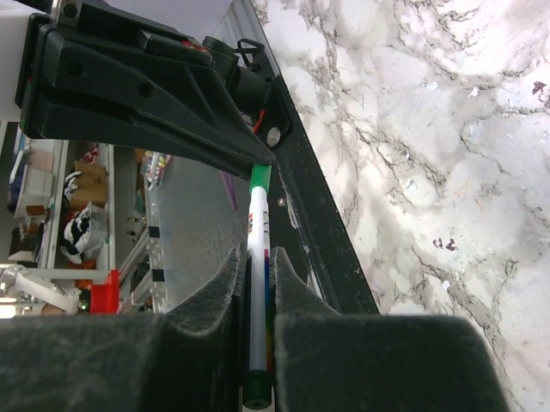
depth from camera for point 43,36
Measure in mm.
145mm, roughly.
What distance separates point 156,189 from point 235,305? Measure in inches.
About 34.4in.
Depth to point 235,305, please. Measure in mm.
Estimated at 87mm.
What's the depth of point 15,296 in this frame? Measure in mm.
Roughly 1077mm.
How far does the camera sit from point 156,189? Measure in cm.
It's 89.9cm away.
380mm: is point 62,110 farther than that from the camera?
No.
